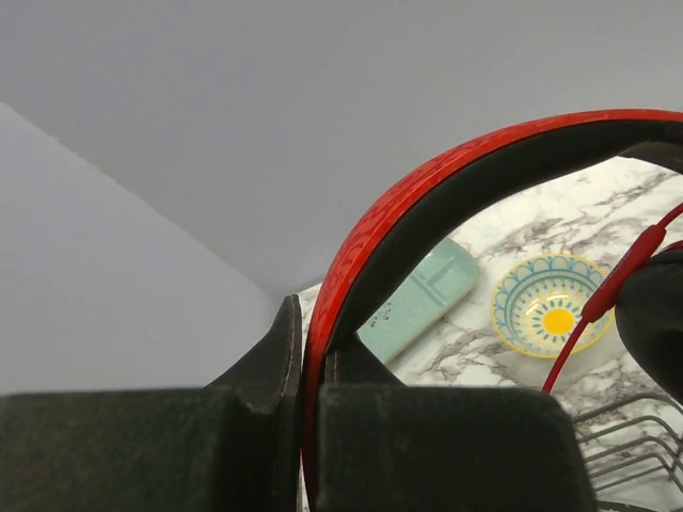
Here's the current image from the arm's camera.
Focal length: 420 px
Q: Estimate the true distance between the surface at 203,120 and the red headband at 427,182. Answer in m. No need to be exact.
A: 0.47
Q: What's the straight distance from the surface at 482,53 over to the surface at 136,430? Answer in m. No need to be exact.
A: 0.52
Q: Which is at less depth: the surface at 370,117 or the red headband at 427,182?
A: red headband at 427,182
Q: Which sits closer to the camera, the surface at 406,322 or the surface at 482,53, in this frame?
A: surface at 482,53
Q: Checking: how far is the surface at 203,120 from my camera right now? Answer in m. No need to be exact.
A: 0.50
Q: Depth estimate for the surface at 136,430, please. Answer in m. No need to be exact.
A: 0.03
